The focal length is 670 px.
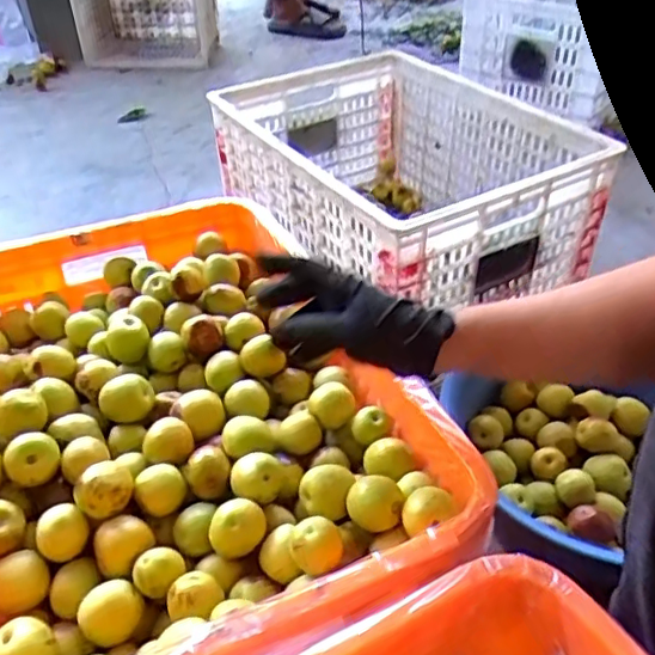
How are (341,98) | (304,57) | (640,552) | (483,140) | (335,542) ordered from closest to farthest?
(640,552), (335,542), (483,140), (341,98), (304,57)

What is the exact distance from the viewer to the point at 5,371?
631 mm

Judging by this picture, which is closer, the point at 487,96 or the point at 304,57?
the point at 487,96

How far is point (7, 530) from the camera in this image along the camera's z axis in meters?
0.490

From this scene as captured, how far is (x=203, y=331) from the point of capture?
629mm

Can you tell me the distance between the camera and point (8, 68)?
6.751ft

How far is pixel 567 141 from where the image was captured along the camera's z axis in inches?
37.58

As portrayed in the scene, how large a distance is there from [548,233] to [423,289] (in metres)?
0.212

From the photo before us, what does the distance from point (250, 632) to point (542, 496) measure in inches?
16.23

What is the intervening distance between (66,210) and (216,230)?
0.756 m

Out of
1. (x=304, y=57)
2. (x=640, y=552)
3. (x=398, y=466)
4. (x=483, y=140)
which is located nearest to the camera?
(x=640, y=552)

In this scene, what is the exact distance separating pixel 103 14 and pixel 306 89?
1.487 m

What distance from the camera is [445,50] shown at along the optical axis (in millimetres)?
2152

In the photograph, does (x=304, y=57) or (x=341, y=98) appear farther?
(x=304, y=57)

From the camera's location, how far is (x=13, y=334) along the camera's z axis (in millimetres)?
716

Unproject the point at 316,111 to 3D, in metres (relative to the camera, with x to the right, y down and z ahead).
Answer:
(-0.020, -0.389, 1.215)

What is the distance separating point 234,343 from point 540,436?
367 millimetres

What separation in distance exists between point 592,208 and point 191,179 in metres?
0.860

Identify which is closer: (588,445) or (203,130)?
(588,445)

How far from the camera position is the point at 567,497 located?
0.698 m

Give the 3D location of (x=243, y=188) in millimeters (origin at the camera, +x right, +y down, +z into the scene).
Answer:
(-141, -232, 1124)

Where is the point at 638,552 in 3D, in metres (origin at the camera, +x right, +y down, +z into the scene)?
(0.188, 0.136, 0.406)

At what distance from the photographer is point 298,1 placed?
2404mm
